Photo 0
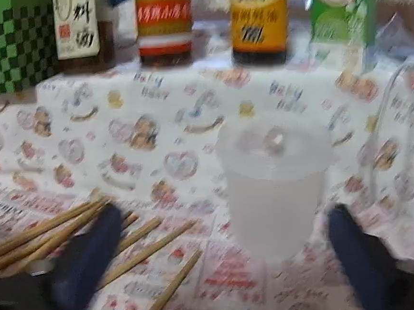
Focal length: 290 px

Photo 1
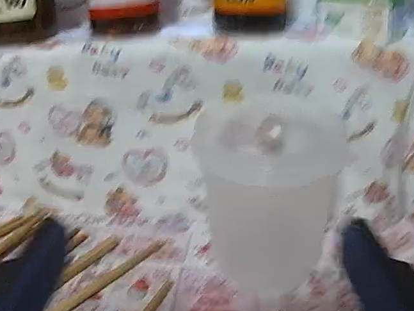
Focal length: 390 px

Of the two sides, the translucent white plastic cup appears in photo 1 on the right.
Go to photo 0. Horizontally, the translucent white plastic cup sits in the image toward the right.
